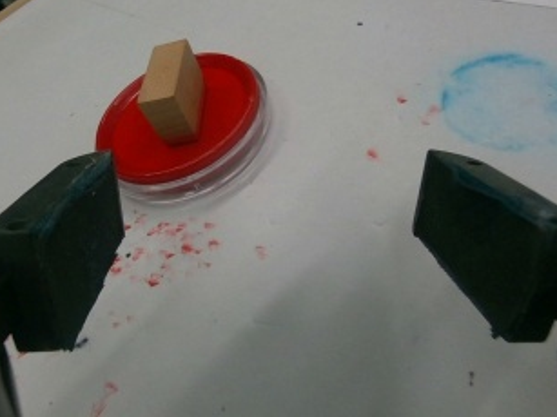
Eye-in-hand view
Question: How long is the block?
[a] 4 centimetres
[b] 3 centimetres
Answer: a

